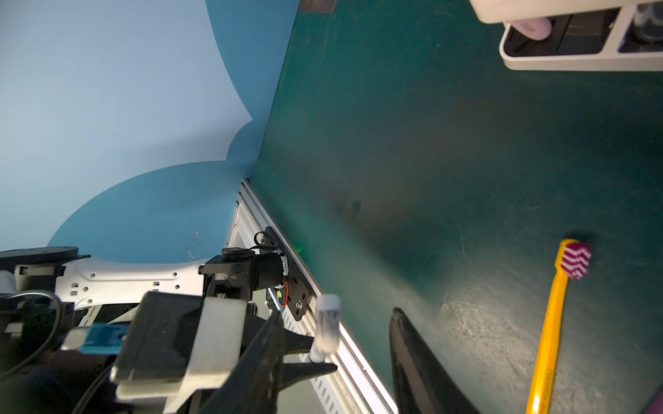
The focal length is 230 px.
Is the white toothbrush holder seen at (573, 60) located on the left relative to the gripper in this image? Yes or no?
no

Would the white toothbrush holder seen at (573, 60) remain out ahead of the end effector after it moves 33 cm forward? Yes or no?
no

